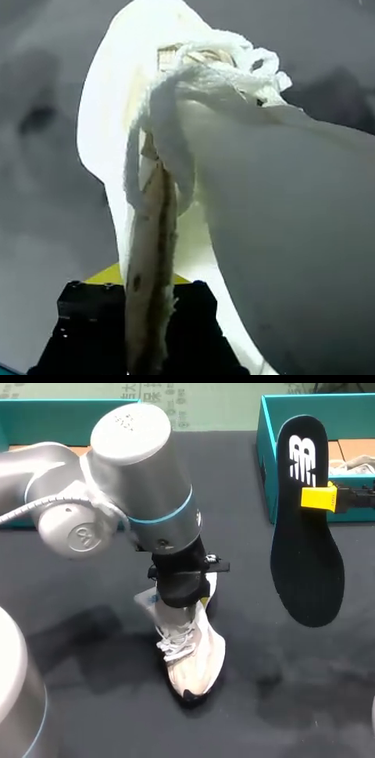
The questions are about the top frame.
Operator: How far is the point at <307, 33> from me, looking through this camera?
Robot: I'd say 179mm.
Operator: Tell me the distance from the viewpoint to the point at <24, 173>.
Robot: Its depth is about 204mm.
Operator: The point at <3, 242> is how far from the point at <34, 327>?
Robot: Approximately 118mm.
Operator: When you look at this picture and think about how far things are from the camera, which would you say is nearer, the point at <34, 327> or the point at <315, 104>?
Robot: It looks like the point at <315, 104> is nearer.
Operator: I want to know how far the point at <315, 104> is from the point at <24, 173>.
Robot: I'd say 287mm.
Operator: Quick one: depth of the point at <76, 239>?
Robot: That's 208mm.
